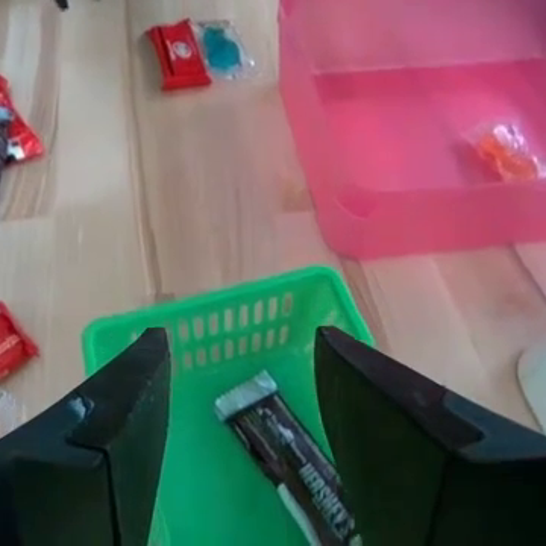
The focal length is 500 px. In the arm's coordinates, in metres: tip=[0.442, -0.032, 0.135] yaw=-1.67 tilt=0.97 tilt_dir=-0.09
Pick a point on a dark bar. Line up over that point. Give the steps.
Dark bar: at (284, 452)
Going straight down, the gripper lands at: (237, 487)
Gap right in the picture ≈ 0.021 m
Gap up in the picture ≈ 0.012 m
Picture right, in the arm's axes = (cos(yaw), sin(yaw)) = (cos(-1.67), sin(-1.67)) = (-0.099, -0.995)
Picture up, in the arm's axes = (-sin(yaw), cos(yaw)) = (0.995, -0.099)
Move = gap right · picture right + gap up · picture up = 0.021 · (-0.099, -0.995) + 0.012 · (0.995, -0.099) = (0.010, -0.022) m
New position = tip + move = (0.442, -0.032) + (0.010, -0.022) = (0.452, -0.054) m
Distance to move = √(0.010² + (-0.022)²) = 0.024 m
Lined up before the move (within 0.02 m)? 0.024 ≥ 0.02, so no
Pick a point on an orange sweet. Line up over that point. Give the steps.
Orange sweet: at (501, 147)
Going straight down, the gripper lands at: (237, 487)
Gap right in the picture ≈ 0.177 m
Gap up in the picture ≈ 0.201 m
Picture right, in the arm's axes = (cos(yaw), sin(yaw)) = (cos(-1.67), sin(-1.67)) = (-0.099, -0.995)
Picture up, in the arm's axes = (-sin(yaw), cos(yaw)) = (0.995, -0.099)
Move = gap right · picture right + gap up · picture up = 0.177 · (-0.099, -0.995) + 0.201 · (0.995, -0.099) = (0.182, -0.196) m
New position = tip + move = (0.442, -0.032) + (0.182, -0.196) = (0.624, -0.228) m
Distance to move = √(0.182² + (-0.196)²) = 0.267 m
Lined up before the move (within 0.02 m)? 0.267 ≥ 0.02, so no
